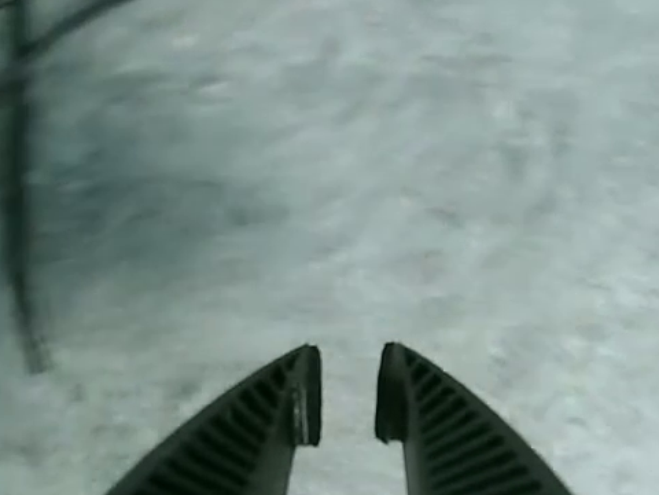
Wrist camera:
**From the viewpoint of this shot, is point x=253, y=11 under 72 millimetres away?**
Nope.

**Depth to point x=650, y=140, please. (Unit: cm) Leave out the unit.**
17.8

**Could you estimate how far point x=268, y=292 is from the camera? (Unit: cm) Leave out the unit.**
18.1

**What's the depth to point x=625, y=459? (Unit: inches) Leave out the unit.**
7.3

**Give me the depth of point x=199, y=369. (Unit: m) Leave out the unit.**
0.183

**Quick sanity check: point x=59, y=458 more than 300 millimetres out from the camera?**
Nope.

